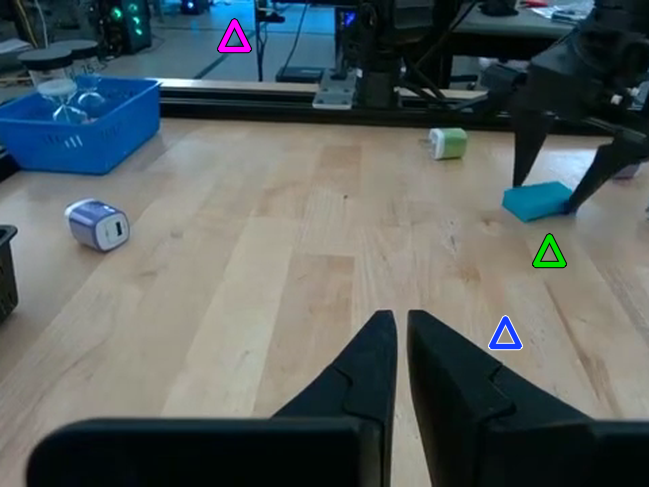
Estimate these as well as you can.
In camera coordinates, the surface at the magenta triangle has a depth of 432.8 cm.
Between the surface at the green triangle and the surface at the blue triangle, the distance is 10.9 cm.
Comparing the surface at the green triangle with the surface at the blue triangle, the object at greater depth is the surface at the green triangle.
